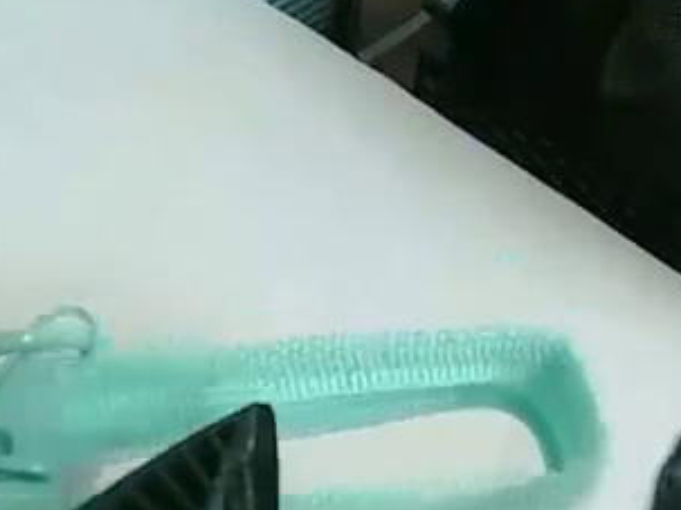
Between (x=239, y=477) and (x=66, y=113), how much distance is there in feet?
1.24

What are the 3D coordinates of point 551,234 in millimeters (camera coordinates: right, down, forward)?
(100, -10, 482)

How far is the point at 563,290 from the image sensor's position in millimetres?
461

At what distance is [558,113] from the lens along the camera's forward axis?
72.1cm

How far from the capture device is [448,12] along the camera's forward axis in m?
0.76

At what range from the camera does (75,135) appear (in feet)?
1.51

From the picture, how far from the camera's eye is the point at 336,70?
0.53 meters

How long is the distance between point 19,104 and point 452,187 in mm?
205

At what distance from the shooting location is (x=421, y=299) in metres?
0.44

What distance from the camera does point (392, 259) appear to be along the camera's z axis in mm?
451

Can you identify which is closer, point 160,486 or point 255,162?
point 160,486

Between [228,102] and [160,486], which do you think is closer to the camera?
[160,486]

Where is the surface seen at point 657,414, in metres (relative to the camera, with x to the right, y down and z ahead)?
(0.134, 0.068, 0.428)

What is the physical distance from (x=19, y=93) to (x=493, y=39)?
0.37 m

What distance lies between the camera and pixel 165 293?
413 mm

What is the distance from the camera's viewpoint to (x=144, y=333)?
0.40 m

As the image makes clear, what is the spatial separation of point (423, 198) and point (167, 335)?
0.482 feet

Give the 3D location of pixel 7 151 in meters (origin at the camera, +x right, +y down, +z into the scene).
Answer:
(-0.146, -0.045, 0.445)

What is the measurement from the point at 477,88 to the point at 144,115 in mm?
343

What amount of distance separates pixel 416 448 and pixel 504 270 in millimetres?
108
